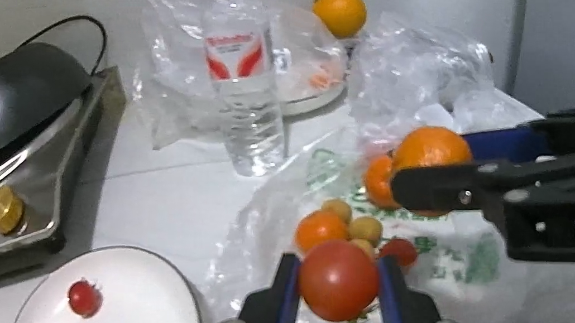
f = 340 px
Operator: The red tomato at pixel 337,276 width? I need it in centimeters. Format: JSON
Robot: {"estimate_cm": 2.6}
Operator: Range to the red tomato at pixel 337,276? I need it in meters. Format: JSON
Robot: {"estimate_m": 0.105}
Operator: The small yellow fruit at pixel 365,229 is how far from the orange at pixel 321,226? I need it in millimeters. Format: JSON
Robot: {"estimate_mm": 35}
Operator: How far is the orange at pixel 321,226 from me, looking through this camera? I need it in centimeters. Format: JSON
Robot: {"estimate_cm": 24.9}
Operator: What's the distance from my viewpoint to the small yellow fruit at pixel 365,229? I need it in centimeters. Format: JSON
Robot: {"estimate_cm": 26.0}
